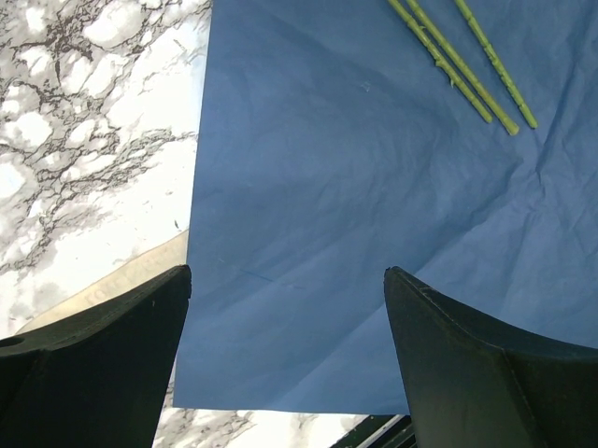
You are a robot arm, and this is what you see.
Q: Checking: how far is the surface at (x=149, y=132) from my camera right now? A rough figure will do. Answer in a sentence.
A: I'd say 26 centimetres.
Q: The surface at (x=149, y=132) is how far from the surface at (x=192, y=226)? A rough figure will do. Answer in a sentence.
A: That's roughly 7 centimetres.
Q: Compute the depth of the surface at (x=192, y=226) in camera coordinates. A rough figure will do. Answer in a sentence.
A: I'd say 25 centimetres.
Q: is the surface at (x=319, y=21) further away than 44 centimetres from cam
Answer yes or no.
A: No.
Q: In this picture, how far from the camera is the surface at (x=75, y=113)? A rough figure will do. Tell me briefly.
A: Roughly 25 centimetres from the viewpoint.
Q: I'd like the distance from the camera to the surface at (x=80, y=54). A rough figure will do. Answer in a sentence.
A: The camera is 24 centimetres from the surface at (x=80, y=54).
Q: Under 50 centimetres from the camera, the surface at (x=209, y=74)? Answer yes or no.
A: Yes.
